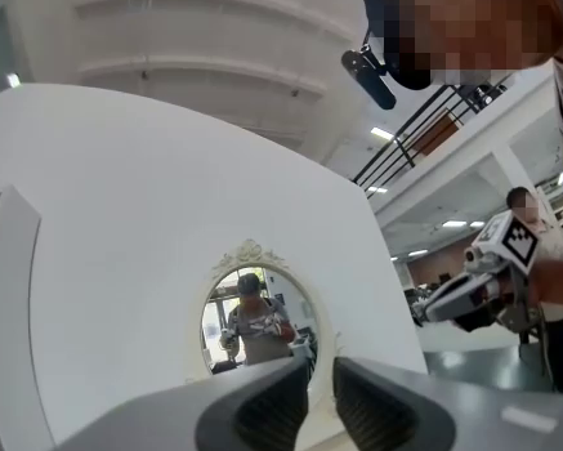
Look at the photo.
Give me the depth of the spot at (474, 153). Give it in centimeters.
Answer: 185.2 cm.
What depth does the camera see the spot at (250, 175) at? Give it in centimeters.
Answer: 107.5 cm.
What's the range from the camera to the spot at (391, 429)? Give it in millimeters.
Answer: 45 mm.
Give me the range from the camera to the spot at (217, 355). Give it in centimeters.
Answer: 61.5 cm.
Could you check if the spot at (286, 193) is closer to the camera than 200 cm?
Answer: Yes.
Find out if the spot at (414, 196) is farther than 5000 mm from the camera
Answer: No.
